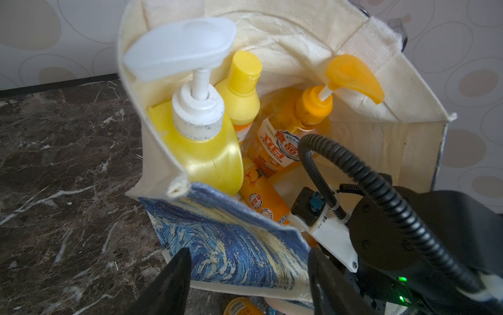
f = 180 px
Question: pointing line of jaws within 30 mm of the big yellow bottle @ (294, 114)
Options: Yes | No
Answer: No

Question: What horizontal-and-vertical displacement aligns the gripper with the small bottle @ (234, 88)?
Options: left by 13 mm, up by 68 mm | left by 13 mm, down by 68 mm
Answer: left by 13 mm, up by 68 mm

Question: How far from the camera would you say the big yellow bottle @ (294, 114) is?
Options: 348 mm | 525 mm | 230 mm
Answer: 230 mm

Question: Approach-axis distance from fingertips to the small bottle @ (234, 88), please.
Options: 212 mm | 106 mm
Answer: 106 mm

